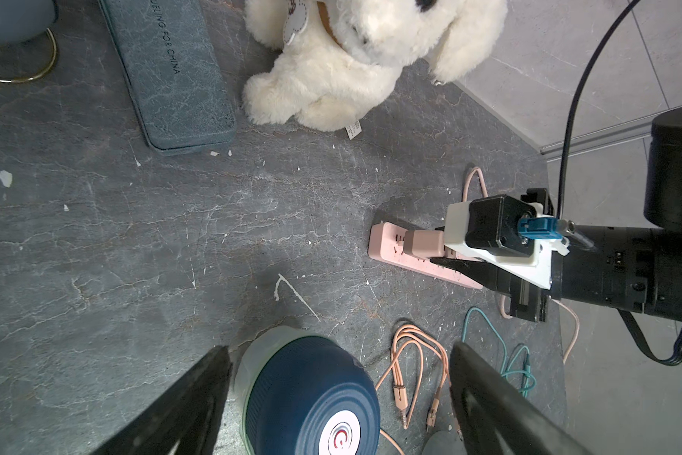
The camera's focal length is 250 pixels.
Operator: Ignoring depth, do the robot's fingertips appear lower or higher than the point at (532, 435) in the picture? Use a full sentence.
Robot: The robot's fingertips are higher in the picture.
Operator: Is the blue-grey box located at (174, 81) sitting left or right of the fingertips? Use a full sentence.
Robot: Aligning the TCP with the blue-grey box located at (174, 81) requires a shift to the left.
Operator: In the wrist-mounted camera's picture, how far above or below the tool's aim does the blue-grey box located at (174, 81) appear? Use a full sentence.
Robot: Looking through the wrist camera, the vertical separation between the gripper's forward line and the blue-grey box located at (174, 81) is 8.7 centimetres up.
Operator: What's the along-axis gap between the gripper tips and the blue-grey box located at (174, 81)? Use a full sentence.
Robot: The fingertips would draw level with the blue-grey box located at (174, 81) after a forward move of 16.1 centimetres.
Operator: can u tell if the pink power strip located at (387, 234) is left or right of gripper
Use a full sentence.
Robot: From the hand's current position, the pink power strip located at (387, 234) is to the right.
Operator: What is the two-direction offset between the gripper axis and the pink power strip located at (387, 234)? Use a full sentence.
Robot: The alignment correction needed for the pink power strip located at (387, 234) in the tool frame is 5.9 centimetres right and 7.0 centimetres down.
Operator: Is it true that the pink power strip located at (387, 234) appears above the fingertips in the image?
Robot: Yes.
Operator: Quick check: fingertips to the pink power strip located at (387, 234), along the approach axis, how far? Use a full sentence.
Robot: The remaining forward travel before the fingers are even with the pink power strip located at (387, 234) is 20.8 centimetres.
